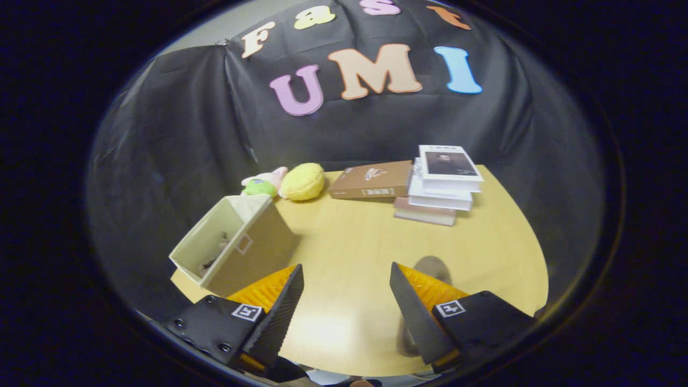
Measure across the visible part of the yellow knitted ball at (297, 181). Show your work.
True size: about 15.3 cm
Opposite edges: (282, 181), (324, 181)
Apparent size = 324 - 282 = 42 px
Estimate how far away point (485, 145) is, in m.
0.590
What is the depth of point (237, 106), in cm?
78.3
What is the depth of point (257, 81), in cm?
69.3
